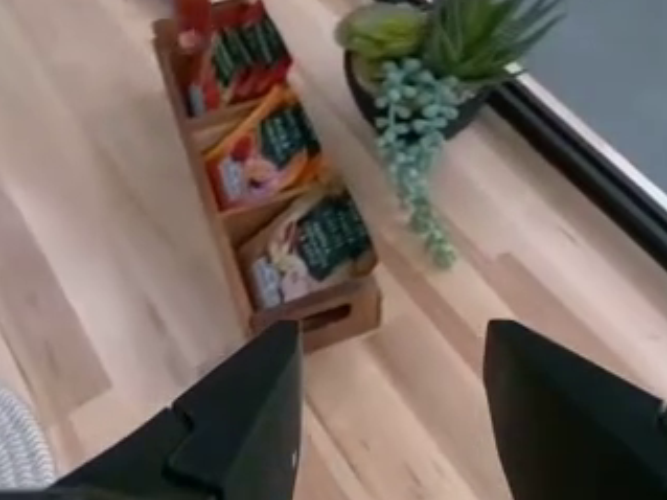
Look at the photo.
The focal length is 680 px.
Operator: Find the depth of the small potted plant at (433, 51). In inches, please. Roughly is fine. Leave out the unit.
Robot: 16
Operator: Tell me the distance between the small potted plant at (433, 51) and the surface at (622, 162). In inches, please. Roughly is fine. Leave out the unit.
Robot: 7
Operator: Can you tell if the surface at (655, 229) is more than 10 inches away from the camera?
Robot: yep
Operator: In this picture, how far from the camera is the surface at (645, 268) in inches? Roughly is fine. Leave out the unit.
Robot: 17
